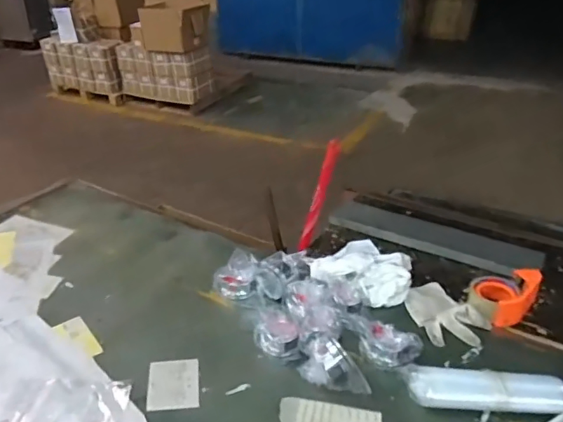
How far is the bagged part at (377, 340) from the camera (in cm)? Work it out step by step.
Opposite edges: (342, 321), (423, 348)
Actual size ≈ 15.1 cm
Apparent size = sqrt((423 - 342)^2 + (348 - 321)^2) = 85 px
Focal length ≈ 490 px
Distance from the camera = focal length * actual size / apparent size = 490 * 15.1 / 85 = 87.0 cm
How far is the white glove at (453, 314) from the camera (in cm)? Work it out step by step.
Opposite edges: (407, 294), (481, 345)
Actual size ≈ 16.9 cm
Apparent size = sqrt((481 - 407)^2 + (345 - 294)^2) = 90 px
Distance from the camera = focal length * actual size / apparent size = 490 * 16.9 / 90 = 92.0 cm
